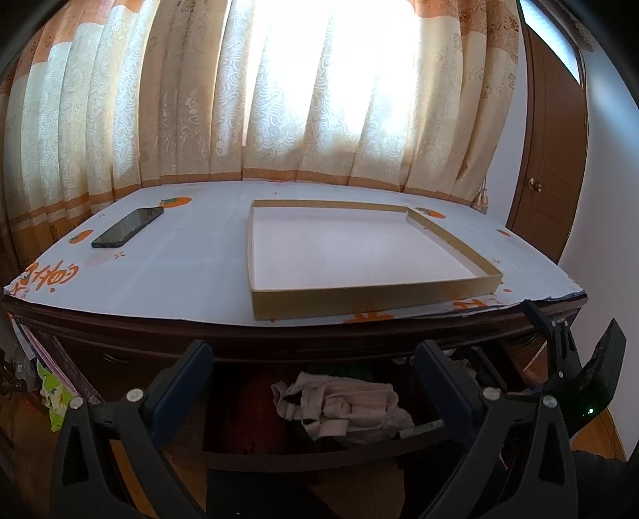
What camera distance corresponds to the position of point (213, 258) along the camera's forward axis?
26.0 cm

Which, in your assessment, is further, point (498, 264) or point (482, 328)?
point (498, 264)

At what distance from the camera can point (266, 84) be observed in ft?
1.56

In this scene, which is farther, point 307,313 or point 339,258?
point 339,258

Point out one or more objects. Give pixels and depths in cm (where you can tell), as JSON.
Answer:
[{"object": "bench", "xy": [179, 260], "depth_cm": 25.1}, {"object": "open drawer", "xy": [319, 455]}]

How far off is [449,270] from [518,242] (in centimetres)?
41.2

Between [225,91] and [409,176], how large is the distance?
0.58 meters

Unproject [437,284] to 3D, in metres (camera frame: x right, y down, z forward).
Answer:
(0.117, 0.012, 0.208)

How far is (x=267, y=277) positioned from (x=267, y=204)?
0.627 feet

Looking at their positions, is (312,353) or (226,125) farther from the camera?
(226,125)

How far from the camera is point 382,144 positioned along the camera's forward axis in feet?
1.99

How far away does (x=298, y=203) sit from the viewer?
0.40m

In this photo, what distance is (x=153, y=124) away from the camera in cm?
48.4

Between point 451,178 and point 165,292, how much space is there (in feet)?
2.77

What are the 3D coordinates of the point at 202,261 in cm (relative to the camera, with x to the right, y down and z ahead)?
(-12.2, -1.2, 25.3)

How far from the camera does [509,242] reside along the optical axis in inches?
17.89

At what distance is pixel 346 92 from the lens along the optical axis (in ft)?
1.67

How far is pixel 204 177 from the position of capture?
61.2 cm
